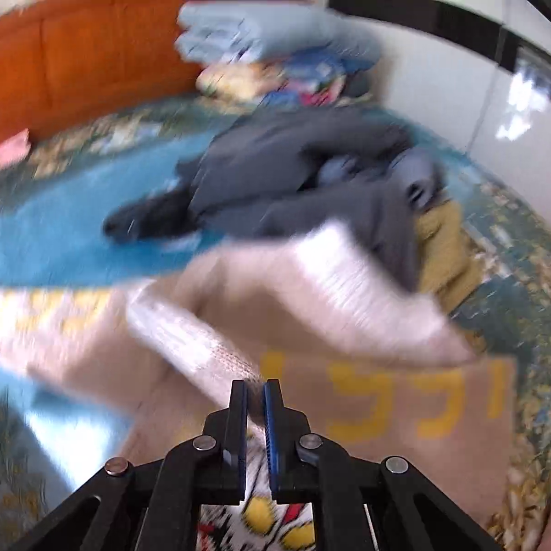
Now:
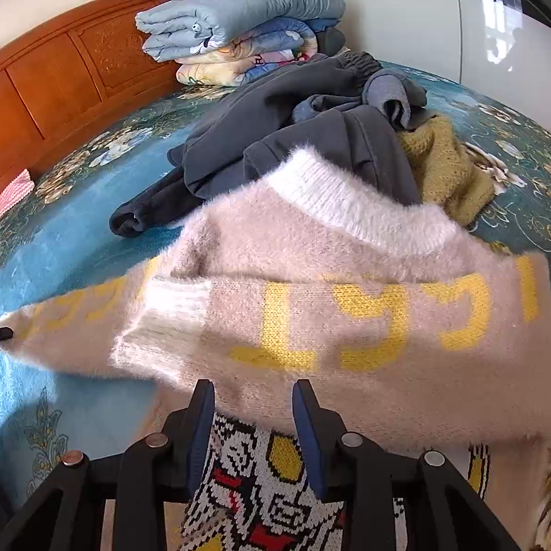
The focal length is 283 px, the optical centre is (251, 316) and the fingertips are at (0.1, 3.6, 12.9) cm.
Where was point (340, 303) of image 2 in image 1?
[332, 379]
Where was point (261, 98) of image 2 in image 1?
[297, 148]
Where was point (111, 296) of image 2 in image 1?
[92, 308]
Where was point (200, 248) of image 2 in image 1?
[203, 294]
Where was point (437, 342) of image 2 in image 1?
[412, 428]
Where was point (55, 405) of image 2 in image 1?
[17, 410]
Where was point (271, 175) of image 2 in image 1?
[299, 243]
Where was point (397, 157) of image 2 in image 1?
[408, 241]
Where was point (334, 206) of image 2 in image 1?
[350, 289]
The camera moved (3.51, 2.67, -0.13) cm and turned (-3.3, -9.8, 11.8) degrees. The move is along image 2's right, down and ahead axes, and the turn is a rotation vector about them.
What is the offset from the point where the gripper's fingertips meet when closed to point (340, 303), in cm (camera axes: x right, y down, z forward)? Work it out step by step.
In image 1: (332, 379)
Lens distortion: small
Corrected for the turn = (332, 379) rotated by (3.3, 9.8, -11.8) degrees = (397, 342)
Parallax in x = 397 − 340 = 57 px
Pixels from centre = 397 − 251 = 146 px
Depth = (focal length × move right − pixels from centre × move ahead) / parallax = (283 × 3.51 − 146 × (-0.13)) / 57 = (993.33 − (-18.98)) / 57 = 1012.31 / 57 = 17.8 cm
Right of the camera ≈ 5.8 cm
Down from the camera ≈ -0.9 cm
Offset = (right, down, depth) − fingertips = (5.8, -0.9, 17.8) − (0.1, 3.6, 12.9) = (5.7, -4.5, 4.9) cm
Would the fingertips close on that exact spot? no
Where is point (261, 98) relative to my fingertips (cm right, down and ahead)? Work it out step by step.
In image 1: (297, 148)
Lens distortion: noticeable, but triangulation still works here
Corrected for the turn = (297, 148) rotated by (3.3, 9.8, -11.8) degrees = (311, 107)
Parallax in x = 311 − 261 = 50 px
Pixels from centre = 311 − 251 = 60 px
Depth = (focal length × move right − pixels from centre × move ahead) / parallax = (283 × 3.51 − 60 × (-0.13)) / 50 = (993.33 − (-7.8)) / 50 = 1001.13 / 50 = 20.0 cm
Right of the camera ≈ 0.9 cm
Down from the camera ≈ -19.7 cm
Offset = (right, down, depth) − fingertips = (0.9, -19.7, 20.0) − (0.1, 3.6, 12.9) = (0.8, -23.3, 7.1) cm
Would the fingertips close on that exact spot? no
